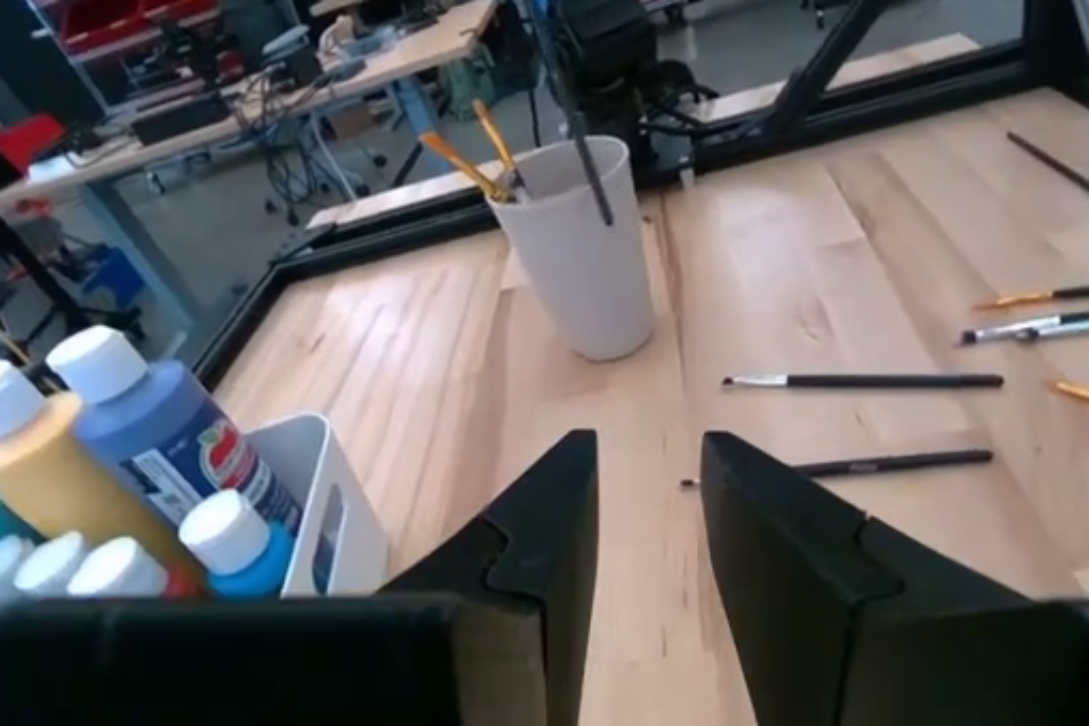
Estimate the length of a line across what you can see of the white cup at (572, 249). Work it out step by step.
Real size ≈ 13.1 cm
Endpoints: (553, 145), (592, 357)
Size in the image = √((592 - 553)² + (357 - 145)²) = 216 px
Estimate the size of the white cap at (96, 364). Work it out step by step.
Real size ≈ 2.8 cm
Endpoints: (72, 389), (125, 336)
Size in the image = √((125 - 72)² + (389 - 336)²) = 75 px
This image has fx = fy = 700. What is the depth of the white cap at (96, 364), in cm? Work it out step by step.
Distance from the camera = focal length · real size / size in the image = 700 · 2.8 / 75 = 26.1 cm
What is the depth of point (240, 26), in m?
3.092
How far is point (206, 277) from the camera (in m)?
3.172
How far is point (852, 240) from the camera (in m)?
0.473
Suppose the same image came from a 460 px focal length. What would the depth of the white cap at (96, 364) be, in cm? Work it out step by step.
Distance from the camera = focal length · real size / size in the image = 460 · 2.8 / 75 = 17.2 cm
